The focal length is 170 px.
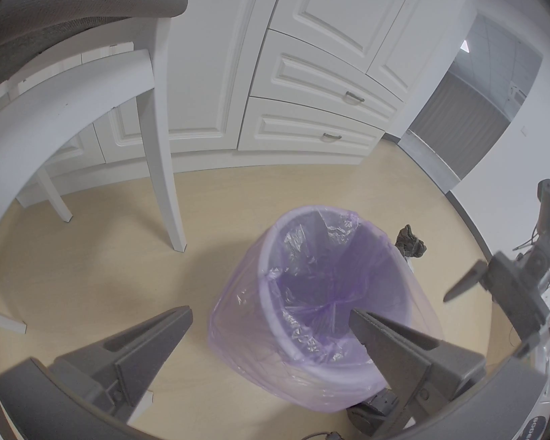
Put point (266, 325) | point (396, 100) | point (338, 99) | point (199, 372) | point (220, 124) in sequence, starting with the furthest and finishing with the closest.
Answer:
point (396, 100)
point (338, 99)
point (220, 124)
point (199, 372)
point (266, 325)

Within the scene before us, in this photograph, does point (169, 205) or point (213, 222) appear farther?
point (213, 222)

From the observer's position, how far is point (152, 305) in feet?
0.947

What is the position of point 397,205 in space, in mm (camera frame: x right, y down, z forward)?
(701, -85, 878)

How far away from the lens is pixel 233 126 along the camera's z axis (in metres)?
0.473

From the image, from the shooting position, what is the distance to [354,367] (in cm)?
13.2

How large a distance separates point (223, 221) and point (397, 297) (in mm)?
428

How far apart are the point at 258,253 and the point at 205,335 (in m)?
0.256

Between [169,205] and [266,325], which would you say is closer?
[266,325]

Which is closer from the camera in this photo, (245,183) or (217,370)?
(217,370)

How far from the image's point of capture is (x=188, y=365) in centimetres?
24.6

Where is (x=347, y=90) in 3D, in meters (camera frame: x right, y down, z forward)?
(0.260, -0.462, 0.511)

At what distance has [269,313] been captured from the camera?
0.143m

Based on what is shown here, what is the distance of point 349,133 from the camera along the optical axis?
2.334 feet

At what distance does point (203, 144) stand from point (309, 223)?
0.414m

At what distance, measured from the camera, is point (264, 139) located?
563mm

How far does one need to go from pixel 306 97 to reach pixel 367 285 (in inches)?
21.65

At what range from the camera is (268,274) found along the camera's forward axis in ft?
0.545

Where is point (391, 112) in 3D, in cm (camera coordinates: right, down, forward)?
(57.8, -53.6, 68.7)

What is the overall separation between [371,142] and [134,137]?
103.4 cm

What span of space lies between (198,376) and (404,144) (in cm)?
323.4

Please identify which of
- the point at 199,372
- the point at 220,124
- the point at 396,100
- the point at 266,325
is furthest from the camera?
the point at 396,100

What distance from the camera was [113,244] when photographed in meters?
0.327
